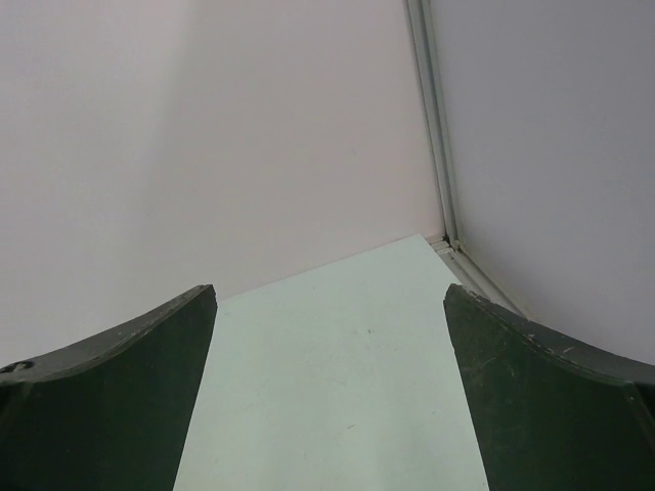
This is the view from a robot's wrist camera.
Which one is deeper in the image, the point at [178, 269] or the point at [171, 339]?
A) the point at [178, 269] B) the point at [171, 339]
=> A) the point at [178, 269]
Please report the distance between the lens and the point at [28, 389].
A) 6 cm B) 3 cm
=> A) 6 cm
Guess how far the point at [491, 383] is from the lens.
A) 11 cm B) 4 cm C) 17 cm D) 7 cm
=> A) 11 cm
Is the point at [275, 318] more remote from the camera than the point at [490, 427]?
A) Yes B) No
=> A) Yes
So how far away from us is the point at [393, 62] in this picture?
A) 399 cm B) 122 cm C) 220 cm D) 67 cm
=> D) 67 cm
